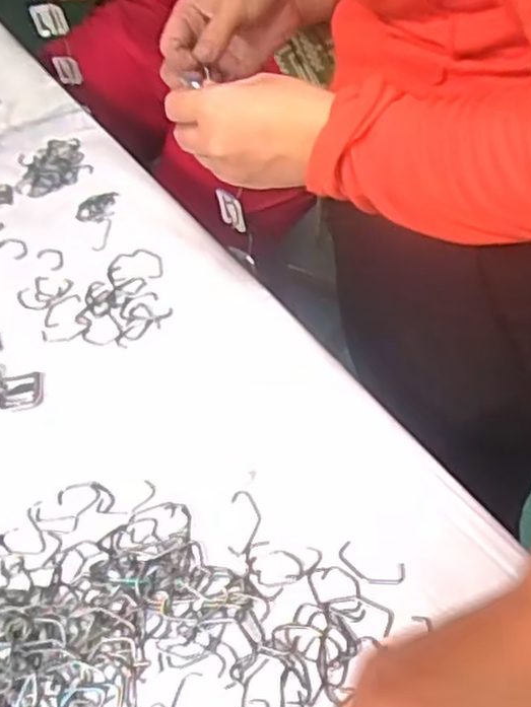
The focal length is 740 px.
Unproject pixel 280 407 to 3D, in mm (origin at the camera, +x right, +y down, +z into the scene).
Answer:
(11, 37, 509)

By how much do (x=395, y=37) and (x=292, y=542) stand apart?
30.9 centimetres

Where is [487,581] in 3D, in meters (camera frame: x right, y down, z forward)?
(0.124, 0.127, 0.401)

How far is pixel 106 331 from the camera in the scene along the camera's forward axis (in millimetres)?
576

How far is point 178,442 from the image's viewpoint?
500 mm

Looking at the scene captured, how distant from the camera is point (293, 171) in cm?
47.0

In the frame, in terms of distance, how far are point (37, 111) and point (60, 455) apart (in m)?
0.456

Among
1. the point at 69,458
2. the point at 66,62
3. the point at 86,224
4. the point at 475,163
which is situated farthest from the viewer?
the point at 66,62

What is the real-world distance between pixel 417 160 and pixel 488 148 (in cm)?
4.9

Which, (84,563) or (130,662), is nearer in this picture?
(130,662)

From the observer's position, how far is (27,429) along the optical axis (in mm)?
520

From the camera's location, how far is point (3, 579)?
0.447 metres

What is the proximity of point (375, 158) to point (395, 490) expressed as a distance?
0.198 m

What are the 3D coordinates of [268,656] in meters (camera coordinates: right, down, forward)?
(0.002, 0.165, 0.396)

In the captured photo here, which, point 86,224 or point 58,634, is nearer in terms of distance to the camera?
point 58,634

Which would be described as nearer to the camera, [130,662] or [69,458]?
[130,662]

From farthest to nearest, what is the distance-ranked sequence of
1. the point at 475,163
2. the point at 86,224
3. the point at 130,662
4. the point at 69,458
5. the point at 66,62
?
the point at 66,62, the point at 86,224, the point at 69,458, the point at 130,662, the point at 475,163

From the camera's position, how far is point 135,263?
0.626 metres

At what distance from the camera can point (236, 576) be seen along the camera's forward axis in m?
0.428

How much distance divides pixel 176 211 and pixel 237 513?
12.36 inches

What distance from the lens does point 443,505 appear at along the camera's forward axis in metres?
0.438

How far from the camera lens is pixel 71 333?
58.1 centimetres

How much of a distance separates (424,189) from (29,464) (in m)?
0.309
